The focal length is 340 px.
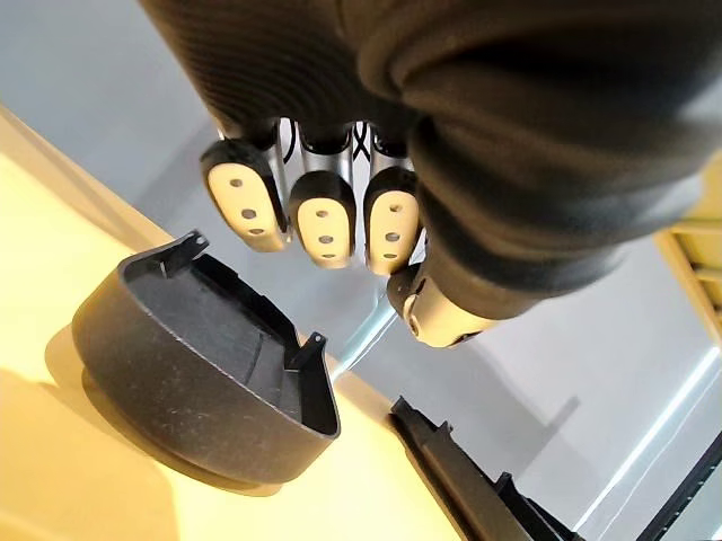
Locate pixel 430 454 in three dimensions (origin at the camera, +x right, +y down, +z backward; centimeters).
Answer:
(6.9, 19.8, -38.6)

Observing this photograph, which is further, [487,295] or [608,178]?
[487,295]

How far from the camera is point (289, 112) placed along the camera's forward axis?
0.08m

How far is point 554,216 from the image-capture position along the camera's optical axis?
0.06 metres

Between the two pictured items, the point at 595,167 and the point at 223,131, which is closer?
the point at 595,167

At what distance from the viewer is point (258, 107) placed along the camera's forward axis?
0.259 ft

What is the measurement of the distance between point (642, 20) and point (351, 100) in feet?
0.17

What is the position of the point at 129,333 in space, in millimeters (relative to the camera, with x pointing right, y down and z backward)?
(-95, 21, -135)

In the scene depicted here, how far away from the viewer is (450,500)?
1.118ft

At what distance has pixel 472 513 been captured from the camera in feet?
1.04

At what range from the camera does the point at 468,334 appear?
10.2 centimetres

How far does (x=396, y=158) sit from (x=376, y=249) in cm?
3.1

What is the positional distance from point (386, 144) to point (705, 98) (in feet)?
0.26

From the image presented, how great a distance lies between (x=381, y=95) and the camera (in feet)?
0.21

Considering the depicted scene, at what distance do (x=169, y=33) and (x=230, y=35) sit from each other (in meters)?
0.01

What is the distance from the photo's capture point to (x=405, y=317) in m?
0.12

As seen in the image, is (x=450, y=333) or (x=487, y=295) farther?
(x=450, y=333)

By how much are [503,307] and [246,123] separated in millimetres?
77

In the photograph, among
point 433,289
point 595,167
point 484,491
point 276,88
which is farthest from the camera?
point 484,491

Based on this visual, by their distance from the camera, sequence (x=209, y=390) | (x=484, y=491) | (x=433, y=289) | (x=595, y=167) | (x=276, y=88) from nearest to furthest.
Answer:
1. (x=595, y=167)
2. (x=276, y=88)
3. (x=433, y=289)
4. (x=209, y=390)
5. (x=484, y=491)

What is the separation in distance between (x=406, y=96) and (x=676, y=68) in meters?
0.04

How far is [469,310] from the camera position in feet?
0.29

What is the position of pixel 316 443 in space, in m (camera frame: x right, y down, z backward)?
(-0.025, 0.078, -0.162)
